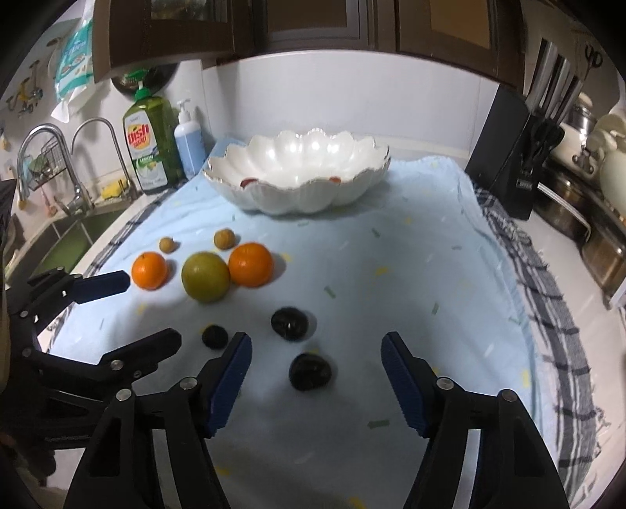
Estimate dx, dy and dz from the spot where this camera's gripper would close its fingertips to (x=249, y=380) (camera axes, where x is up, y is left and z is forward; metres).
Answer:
(-0.046, 0.051, 0.032)

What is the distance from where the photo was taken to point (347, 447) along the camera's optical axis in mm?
124

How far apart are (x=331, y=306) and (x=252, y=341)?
0.073 metres

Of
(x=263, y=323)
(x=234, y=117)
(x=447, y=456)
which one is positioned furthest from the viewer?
(x=234, y=117)

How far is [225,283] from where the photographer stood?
211 millimetres

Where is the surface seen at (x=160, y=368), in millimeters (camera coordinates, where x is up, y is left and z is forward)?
(-85, 134, 162)

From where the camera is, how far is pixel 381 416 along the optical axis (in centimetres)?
13.8

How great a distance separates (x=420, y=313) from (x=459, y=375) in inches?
2.58

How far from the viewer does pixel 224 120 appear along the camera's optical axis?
0.432 metres

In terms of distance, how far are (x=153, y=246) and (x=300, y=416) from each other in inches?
11.48

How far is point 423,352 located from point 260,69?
536mm

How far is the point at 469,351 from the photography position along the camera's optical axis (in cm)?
16.4

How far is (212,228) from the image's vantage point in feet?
1.006

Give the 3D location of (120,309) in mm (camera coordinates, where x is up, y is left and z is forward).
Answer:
(-46, 222, 204)

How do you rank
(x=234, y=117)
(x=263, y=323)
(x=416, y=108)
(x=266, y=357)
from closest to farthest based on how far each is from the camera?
(x=266, y=357) < (x=263, y=323) < (x=416, y=108) < (x=234, y=117)

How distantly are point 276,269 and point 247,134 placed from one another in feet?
1.259

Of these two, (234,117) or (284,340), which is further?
(234,117)

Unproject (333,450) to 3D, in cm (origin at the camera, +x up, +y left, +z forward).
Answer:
(-11.5, -1.1, 12.3)

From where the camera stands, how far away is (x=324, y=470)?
0.112 meters

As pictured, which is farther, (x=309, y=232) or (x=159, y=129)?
(x=159, y=129)

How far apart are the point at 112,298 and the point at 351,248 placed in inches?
11.75

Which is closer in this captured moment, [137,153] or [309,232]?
[309,232]

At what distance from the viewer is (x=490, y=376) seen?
0.471 feet

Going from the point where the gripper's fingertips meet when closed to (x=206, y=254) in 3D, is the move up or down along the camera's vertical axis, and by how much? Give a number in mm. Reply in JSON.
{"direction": "up", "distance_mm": 50}

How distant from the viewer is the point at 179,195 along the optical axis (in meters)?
0.392

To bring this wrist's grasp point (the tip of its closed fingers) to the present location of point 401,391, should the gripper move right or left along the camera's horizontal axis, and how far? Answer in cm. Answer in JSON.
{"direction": "right", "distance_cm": 3.3}

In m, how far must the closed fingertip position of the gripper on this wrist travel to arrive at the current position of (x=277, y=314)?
0.061
